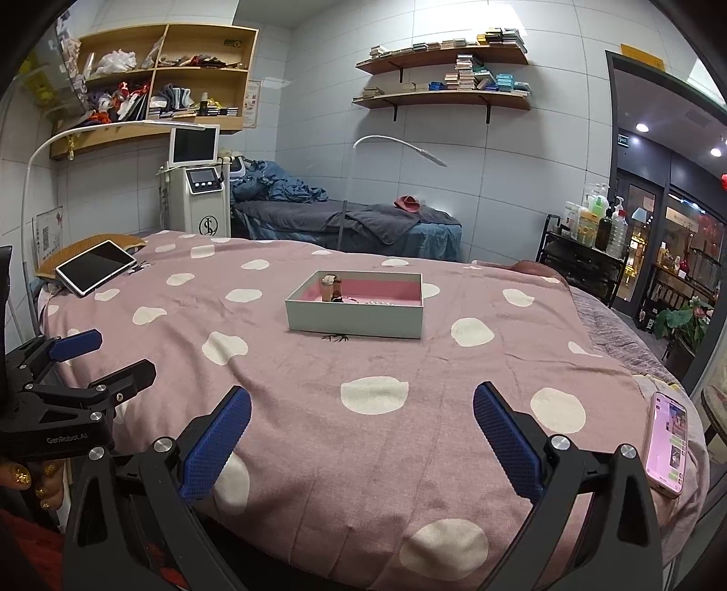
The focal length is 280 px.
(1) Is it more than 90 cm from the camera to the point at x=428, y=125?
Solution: Yes.
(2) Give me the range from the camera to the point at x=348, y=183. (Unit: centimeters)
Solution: 208
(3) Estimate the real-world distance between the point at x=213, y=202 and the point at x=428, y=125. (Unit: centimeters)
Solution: 143
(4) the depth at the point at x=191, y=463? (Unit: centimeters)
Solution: 6
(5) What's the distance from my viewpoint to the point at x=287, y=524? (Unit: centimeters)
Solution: 16
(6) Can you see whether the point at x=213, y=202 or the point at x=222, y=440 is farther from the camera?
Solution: point at x=213, y=202
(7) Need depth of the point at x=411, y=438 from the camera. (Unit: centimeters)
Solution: 22
